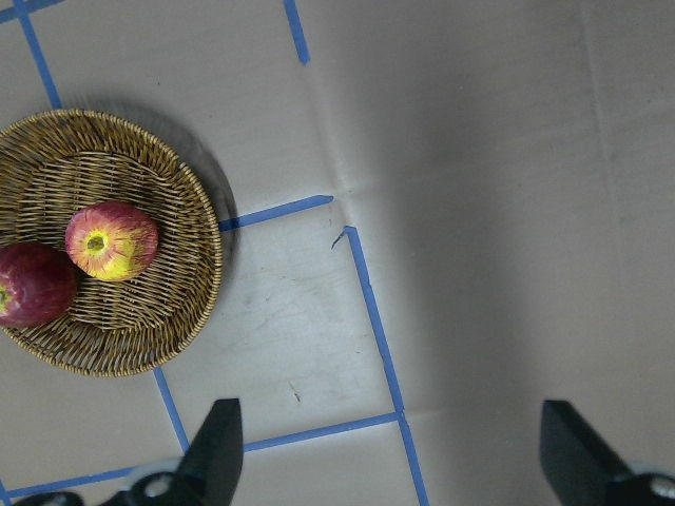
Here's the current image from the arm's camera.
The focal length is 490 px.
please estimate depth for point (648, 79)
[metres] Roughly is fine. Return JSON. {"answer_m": 0.42}
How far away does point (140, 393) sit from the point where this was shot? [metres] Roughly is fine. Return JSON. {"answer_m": 0.53}
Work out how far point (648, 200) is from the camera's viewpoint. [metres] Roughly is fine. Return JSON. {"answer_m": 0.45}
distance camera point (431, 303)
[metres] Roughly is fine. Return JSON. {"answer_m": 0.49}
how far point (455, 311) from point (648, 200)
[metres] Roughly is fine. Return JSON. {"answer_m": 0.20}
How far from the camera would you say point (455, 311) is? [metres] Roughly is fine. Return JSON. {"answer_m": 0.49}
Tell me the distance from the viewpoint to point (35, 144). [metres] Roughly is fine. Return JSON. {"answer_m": 0.45}
